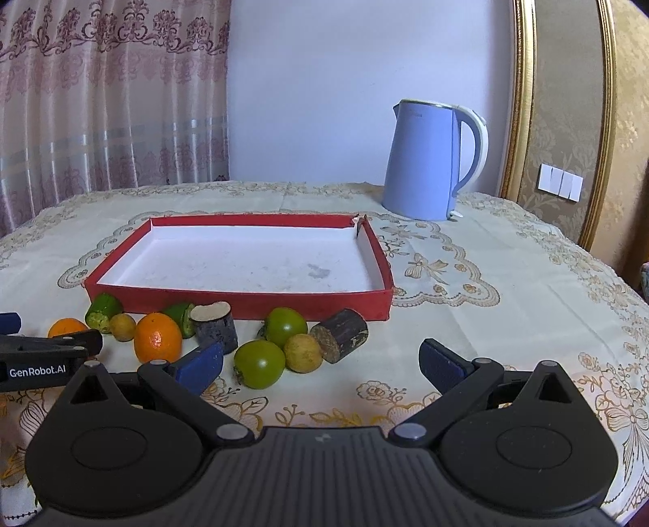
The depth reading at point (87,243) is 0.40 m.
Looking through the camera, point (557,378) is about 0.07 m away.
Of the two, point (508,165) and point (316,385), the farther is point (508,165).
